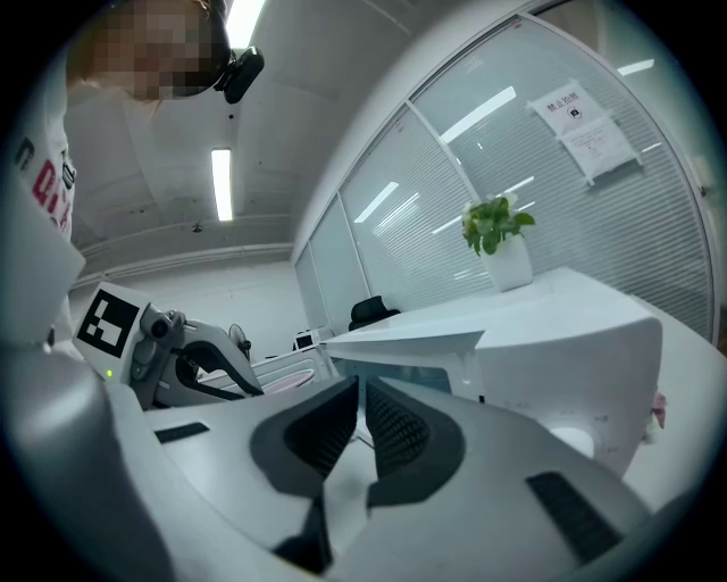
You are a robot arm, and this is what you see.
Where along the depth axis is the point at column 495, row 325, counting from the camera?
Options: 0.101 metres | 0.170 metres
0.101 metres
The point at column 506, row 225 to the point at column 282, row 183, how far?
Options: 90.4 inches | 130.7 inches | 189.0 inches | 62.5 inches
130.7 inches
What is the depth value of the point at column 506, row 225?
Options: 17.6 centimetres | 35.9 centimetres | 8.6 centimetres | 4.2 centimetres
17.6 centimetres
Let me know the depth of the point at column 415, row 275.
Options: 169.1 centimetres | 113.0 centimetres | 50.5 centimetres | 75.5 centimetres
113.0 centimetres
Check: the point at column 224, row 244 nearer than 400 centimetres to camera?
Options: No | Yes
Yes
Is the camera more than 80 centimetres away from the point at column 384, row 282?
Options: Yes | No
Yes
